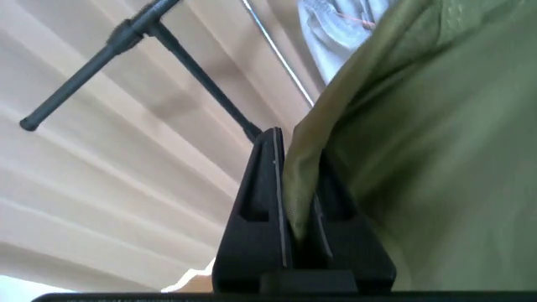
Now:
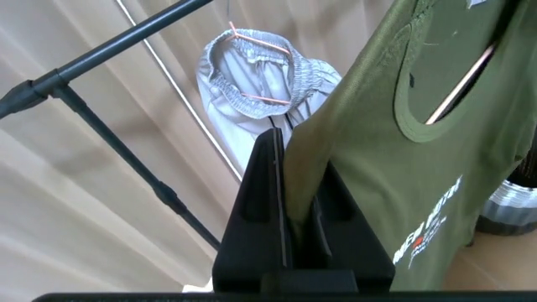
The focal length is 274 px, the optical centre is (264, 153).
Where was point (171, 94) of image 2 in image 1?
[254, 34]
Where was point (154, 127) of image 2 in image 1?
[237, 70]
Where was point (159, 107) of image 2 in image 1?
[241, 50]
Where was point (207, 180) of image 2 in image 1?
[288, 127]
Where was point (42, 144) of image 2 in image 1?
[139, 90]
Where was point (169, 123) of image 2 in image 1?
[251, 66]
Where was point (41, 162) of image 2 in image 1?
[139, 106]
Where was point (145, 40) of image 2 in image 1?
out of view
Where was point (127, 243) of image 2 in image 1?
[213, 184]
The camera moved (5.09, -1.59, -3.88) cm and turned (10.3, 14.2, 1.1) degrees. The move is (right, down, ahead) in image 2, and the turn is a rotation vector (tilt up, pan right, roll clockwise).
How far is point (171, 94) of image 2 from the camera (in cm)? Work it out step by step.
In image 1: (254, 34)
Lens distortion: small
With the camera's turn undone = (254, 34) rotated by (-10.3, -14.2, -1.1) degrees = (185, 86)
Shift in x = 185 − 171 = 14 px
Pixels from centre = 185 − 264 = -79 px
Depth = (focal length × move right − pixels from centre × move ahead) / shift = (274 × 5.09 − (-79) × (-3.88)) / 14 = (1394.66 − 306.52) / 14 = 1088.14 / 14 = 77.7 cm
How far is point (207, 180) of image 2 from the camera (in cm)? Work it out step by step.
In image 1: (288, 127)
Lens distortion: small
With the camera's turn undone = (288, 127) rotated by (-10.3, -14.2, -1.1) degrees = (219, 177)
Shift in x = 219 − 207 = 12 px
Pixels from centre = 219 − 264 = -45 px
Depth = (focal length × move right − pixels from centre × move ahead) / shift = (274 × 5.09 − (-45) × (-3.88)) / 12 = (1394.66 − 174.6) / 12 = 1220.06 / 12 = 101.7 cm
